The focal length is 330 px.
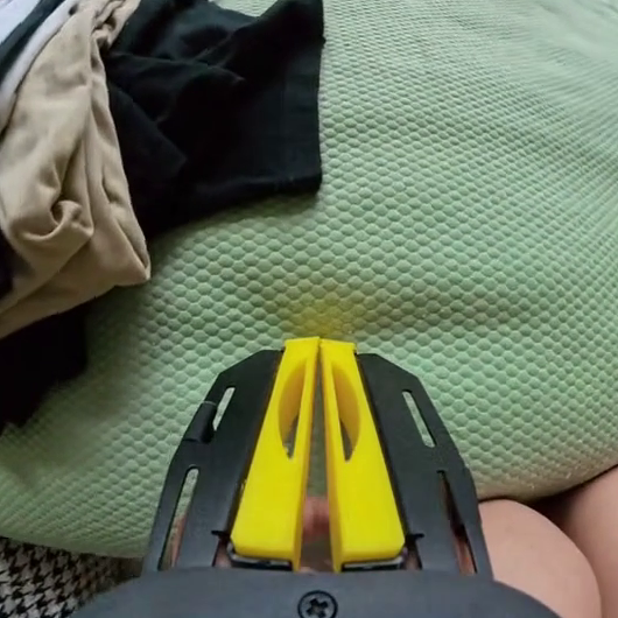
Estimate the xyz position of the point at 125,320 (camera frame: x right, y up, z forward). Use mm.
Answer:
(-105, -4, 172)

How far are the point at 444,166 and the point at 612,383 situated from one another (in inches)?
6.62

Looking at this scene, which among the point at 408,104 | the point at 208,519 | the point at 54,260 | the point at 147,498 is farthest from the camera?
the point at 408,104

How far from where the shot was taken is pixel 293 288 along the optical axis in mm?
167

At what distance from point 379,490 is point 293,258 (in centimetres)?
12.4

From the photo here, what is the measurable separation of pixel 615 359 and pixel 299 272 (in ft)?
0.654

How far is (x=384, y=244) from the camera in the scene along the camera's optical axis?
0.166 metres

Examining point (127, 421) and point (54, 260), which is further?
point (127, 421)

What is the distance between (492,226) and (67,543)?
0.346 metres

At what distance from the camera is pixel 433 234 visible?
0.544 feet

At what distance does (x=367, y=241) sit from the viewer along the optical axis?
0.167 metres

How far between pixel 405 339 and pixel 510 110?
19.0cm

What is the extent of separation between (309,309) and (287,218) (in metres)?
0.051

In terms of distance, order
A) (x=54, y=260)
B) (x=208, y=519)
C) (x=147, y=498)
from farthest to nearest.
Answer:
(x=147, y=498)
(x=54, y=260)
(x=208, y=519)

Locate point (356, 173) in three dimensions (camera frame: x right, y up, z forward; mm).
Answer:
(26, 78, 178)

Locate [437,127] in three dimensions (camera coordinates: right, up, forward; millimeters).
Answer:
(79, 117, 184)

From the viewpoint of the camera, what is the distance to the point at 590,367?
0.482ft

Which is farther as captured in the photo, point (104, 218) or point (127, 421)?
point (127, 421)

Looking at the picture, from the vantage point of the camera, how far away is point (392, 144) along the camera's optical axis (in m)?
0.182

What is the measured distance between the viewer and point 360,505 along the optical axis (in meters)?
0.064

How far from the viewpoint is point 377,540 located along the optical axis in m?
0.056

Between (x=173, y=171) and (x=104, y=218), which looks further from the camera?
(x=173, y=171)

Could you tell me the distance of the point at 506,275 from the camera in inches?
6.18
